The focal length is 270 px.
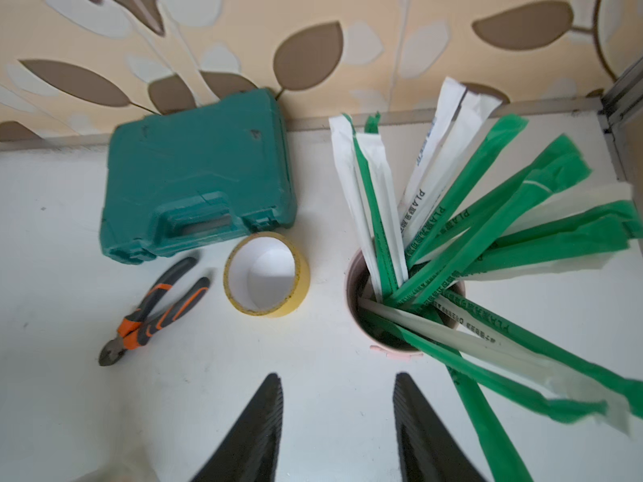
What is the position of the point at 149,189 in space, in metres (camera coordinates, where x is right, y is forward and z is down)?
(-0.218, 0.356, -0.062)

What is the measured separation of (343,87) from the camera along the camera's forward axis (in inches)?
14.83

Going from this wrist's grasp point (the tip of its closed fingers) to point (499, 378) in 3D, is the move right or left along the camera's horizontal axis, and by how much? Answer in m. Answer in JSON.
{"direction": "right", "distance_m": 0.081}

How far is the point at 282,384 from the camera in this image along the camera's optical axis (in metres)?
0.32

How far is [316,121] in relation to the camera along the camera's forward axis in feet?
1.39

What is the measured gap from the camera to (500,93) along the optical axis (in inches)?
14.37

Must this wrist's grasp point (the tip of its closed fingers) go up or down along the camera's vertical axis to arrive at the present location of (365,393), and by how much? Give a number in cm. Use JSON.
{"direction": "down", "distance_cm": 10.8}

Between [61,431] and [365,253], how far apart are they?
42.4 cm

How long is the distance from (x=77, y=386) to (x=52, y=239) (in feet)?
0.70

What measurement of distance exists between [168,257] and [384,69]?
37.6 centimetres

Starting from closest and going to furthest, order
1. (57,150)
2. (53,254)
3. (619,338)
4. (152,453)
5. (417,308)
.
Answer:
(417,308) < (619,338) < (152,453) < (53,254) < (57,150)

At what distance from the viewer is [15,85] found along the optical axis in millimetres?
415

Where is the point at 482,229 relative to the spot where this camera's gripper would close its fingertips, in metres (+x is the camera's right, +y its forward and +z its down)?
(0.088, 0.056, -0.056)

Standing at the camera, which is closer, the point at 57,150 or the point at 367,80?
the point at 367,80

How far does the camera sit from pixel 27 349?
38.6 centimetres

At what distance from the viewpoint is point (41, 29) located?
1.095 feet

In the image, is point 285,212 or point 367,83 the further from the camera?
point 367,83

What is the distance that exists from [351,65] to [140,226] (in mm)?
326

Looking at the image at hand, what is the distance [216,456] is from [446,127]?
0.555 feet

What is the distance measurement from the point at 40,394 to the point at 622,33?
809mm

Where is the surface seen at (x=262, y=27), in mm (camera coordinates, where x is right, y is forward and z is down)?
(-67, 309, -229)

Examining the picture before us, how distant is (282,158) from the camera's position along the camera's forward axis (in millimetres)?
346

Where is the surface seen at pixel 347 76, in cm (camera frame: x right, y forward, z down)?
(3.7, 35.9, -20.7)

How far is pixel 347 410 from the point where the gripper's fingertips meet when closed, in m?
0.24

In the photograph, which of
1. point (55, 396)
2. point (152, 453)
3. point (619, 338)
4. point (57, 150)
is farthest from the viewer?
point (57, 150)

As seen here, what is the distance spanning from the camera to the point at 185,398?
331 mm

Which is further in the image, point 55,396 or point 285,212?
point 55,396
